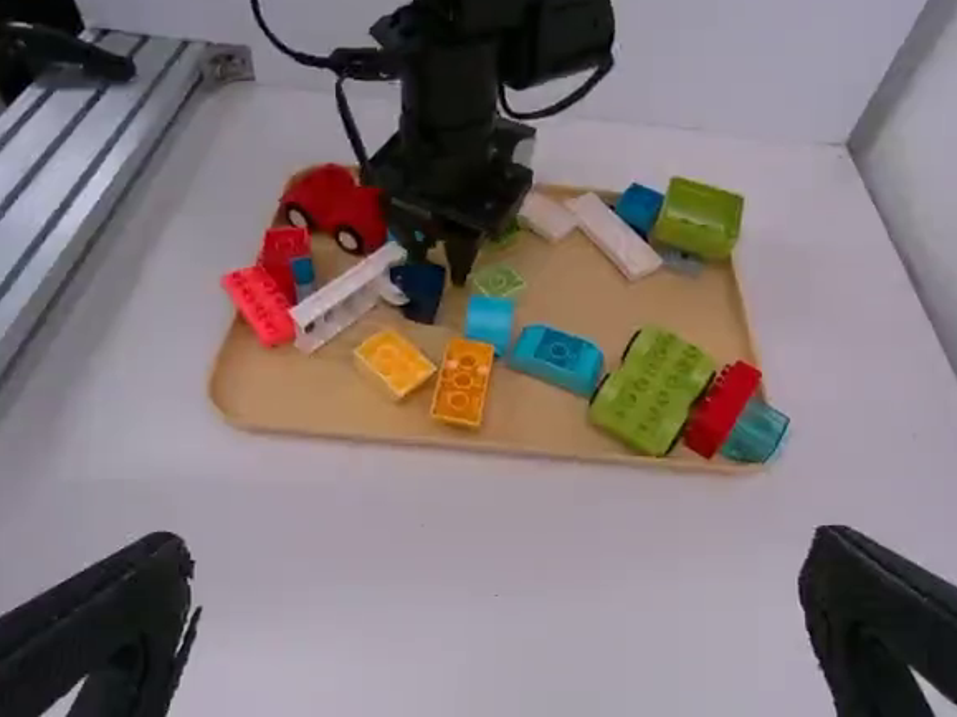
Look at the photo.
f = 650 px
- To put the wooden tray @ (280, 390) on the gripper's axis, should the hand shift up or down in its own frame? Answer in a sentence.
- For pointing at the wooden tray @ (280, 390), the required vertical shift in the gripper frame is down.
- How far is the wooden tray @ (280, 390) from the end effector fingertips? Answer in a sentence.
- Measured at the fingertips, my distance to the wooden tray @ (280, 390) is 36.9cm.
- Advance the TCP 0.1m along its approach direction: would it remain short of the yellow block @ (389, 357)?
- yes
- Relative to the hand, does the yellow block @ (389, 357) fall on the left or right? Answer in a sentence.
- To center on the yellow block @ (389, 357), the arm must translate left.
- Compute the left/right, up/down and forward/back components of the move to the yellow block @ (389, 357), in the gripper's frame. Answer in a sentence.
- In the gripper's own frame, the offset from the fingertips to the yellow block @ (389, 357) is 7.3cm to the left, 13.4cm down and 31.0cm forward.
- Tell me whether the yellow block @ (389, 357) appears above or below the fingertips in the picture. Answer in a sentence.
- In the picture, the yellow block @ (389, 357) is above the fingertips.
